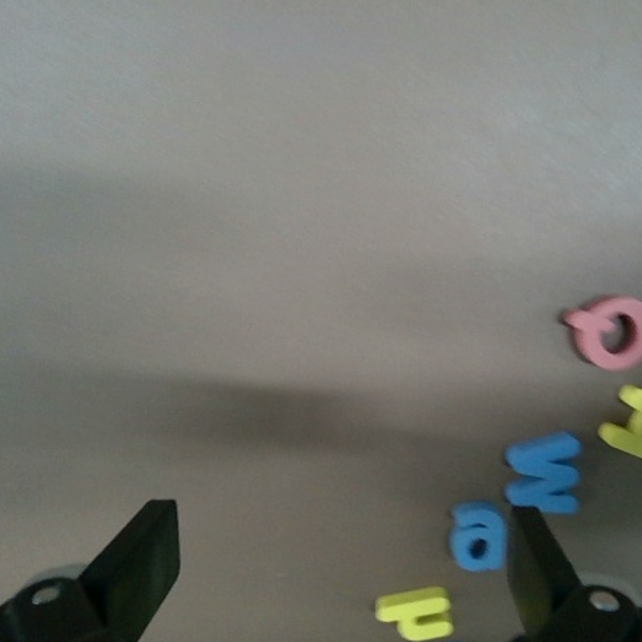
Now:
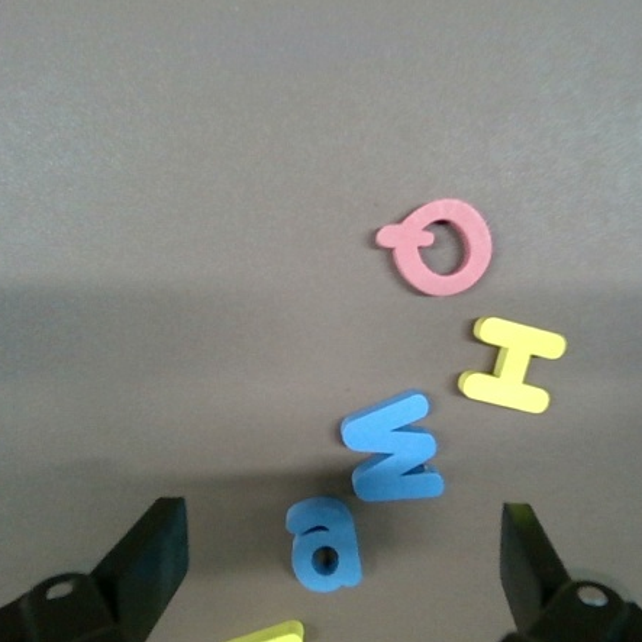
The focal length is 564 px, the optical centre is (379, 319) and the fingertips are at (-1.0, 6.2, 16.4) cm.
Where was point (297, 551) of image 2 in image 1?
[458, 539]
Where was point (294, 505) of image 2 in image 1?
[461, 504]
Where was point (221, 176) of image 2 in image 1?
[439, 260]
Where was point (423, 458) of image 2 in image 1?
[567, 485]
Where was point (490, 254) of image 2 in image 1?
out of view
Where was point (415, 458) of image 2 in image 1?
[560, 484]
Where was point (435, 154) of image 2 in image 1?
[625, 259]
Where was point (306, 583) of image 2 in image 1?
[460, 562]
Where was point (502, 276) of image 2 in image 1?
out of view
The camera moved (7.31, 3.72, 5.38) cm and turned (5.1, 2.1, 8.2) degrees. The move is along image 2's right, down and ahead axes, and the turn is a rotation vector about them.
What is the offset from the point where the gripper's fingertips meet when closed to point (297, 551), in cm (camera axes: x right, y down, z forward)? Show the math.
In image 1: (458, 539)
Lens distortion: small
Corrected for the turn = (458, 539) rotated by (-5.1, -2.1, -8.2) degrees = (475, 585)
Parallax in x = 475 - 297 = 178 px
Pixels from centre = 475 - 379 = 96 px
Depth = (focal length · move right - pixels from centre · move ahead) / parallax = (564 · 7.31 - 96 · 5.38) / 178 = (4122.84 - 516.48) / 178 = 3606.36 / 178 = 20.3 cm
Right of the camera = (x - centre x) · depth / focal length = (297 - 379) · 20.3 / 564 = -3.0 cm
Down from the camera = (y - centre y) · depth / focal length = (551 - 319) · 20.3 / 564 = 8.4 cm
From the fingertips = (right, down, depth) - fingertips = (-3.0, 8.4, 20.3) - (-1.0, 6.2, 16.4) = (-2.0, 2.2, 3.9) cm
Would the fingertips close on that exact spot? no
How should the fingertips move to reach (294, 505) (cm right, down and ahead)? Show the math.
In image 1: (461, 504)
Lens distortion: small
Corrected for the turn = (461, 504) rotated by (-5.1, -2.1, -8.2) degrees = (472, 547)
Parallax in x = 472 - 294 = 178 px
Pixels from centre = 472 - 379 = 93 px
Depth = (focal length · move right - pixels from centre · move ahead) / parallax = (564 · 7.31 - 93 · 5.38) / 178 = (4122.84 - 500.34) / 178 = 3622.5 / 178 = 20.4 cm
Right of the camera = (x - centre x) · depth / focal length = (294 - 379) · 20.4 / 564 = -3.1 cm
Down from the camera = (y - centre y) · depth / focal length = (505 - 319) · 20.4 / 564 = 6.7 cm
From the fingertips = (right, down, depth) - fingertips = (-3.1, 6.7, 20.4) - (-1.0, 6.2, 16.4) = (-2.1, 0.5, 4.0) cm
Would the fingertips close on that exact spot? no
